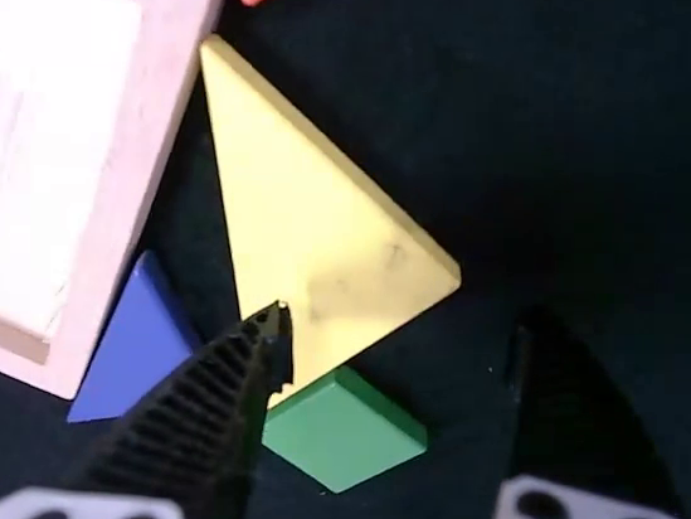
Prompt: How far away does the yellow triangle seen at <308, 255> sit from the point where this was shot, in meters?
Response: 0.127 meters

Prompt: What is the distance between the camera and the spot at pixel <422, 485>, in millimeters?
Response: 185 millimeters

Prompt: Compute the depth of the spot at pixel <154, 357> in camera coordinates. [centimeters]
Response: 15.3 centimeters

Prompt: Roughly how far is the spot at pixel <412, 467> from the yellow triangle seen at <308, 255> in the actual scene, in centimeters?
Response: 8.9 centimeters

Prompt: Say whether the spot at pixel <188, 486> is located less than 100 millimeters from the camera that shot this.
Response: Yes

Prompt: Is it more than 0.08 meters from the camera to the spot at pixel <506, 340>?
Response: Yes

